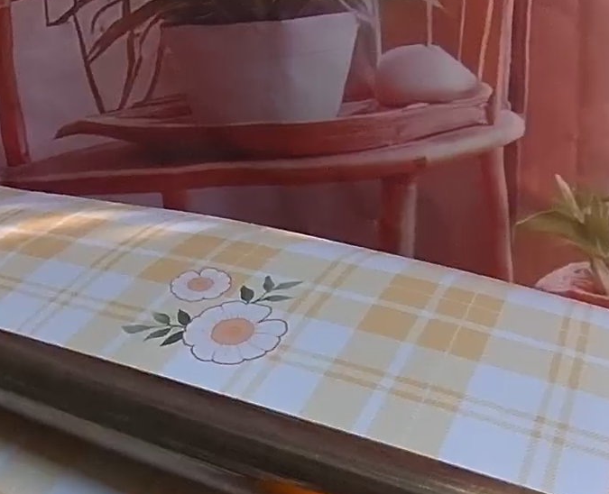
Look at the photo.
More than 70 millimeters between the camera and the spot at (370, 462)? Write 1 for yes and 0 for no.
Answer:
1
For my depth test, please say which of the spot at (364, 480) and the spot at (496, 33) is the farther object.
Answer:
The spot at (496, 33)
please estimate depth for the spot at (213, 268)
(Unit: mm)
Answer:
About 303 millimeters
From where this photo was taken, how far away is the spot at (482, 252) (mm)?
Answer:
About 606 millimeters
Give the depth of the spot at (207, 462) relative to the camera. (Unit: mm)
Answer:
About 176 millimeters
